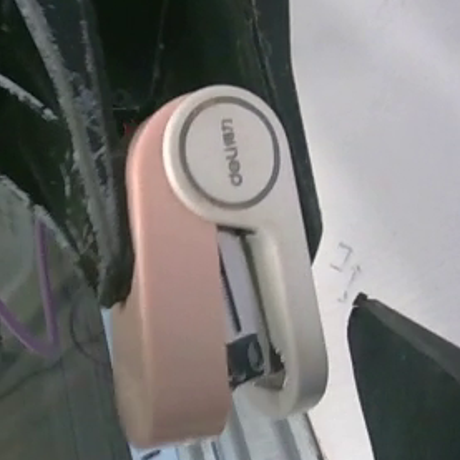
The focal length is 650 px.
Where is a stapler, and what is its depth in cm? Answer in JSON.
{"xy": [218, 319], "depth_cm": 11.4}
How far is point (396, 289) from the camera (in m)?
0.31
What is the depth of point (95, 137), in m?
0.12
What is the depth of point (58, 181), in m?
0.13
